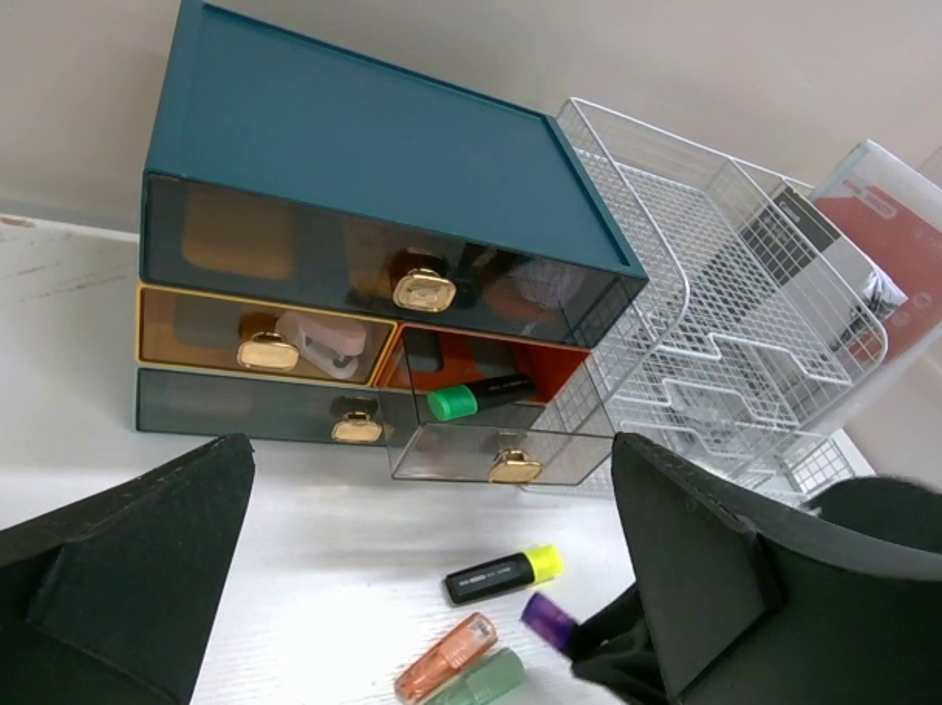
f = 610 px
The z-distance from the camera to the teal drawer box at (320,177) is 356 mm.
Moving straight along its axis, the tool tip reaches the level of the purple cap after 54 mm.
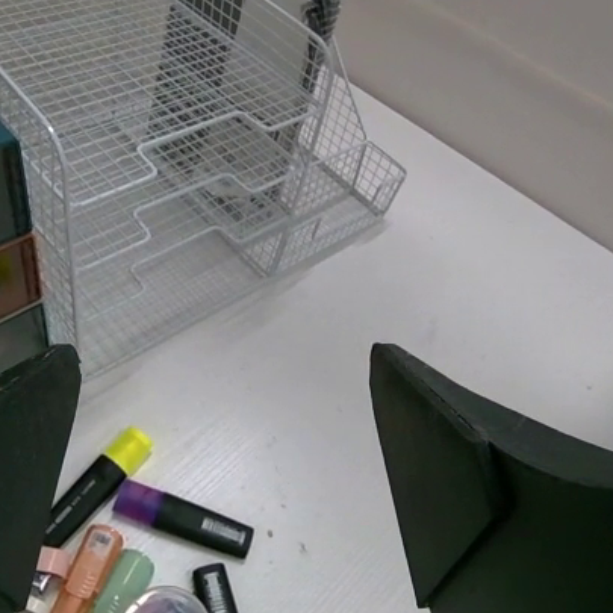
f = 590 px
The z-distance from the camera to the green highlighter is 403 mm.
Moving straight along its axis, the tool tip reaches the level of the purple marker after 72 mm.
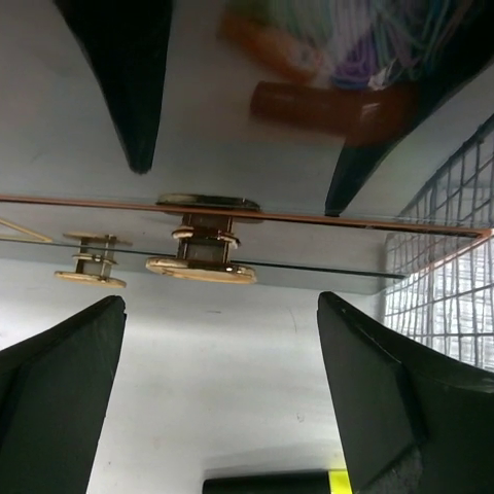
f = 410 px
The z-distance from the camera to the yellow cap is 223 mm.
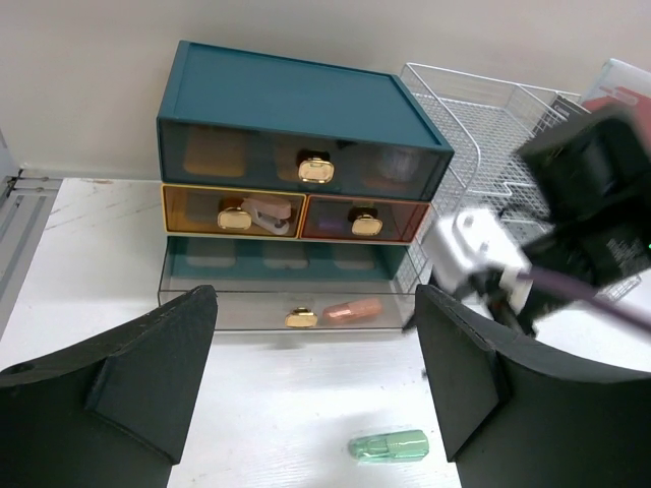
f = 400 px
The z-distance from the camera to the drawer box at (249,119) is 412 mm.
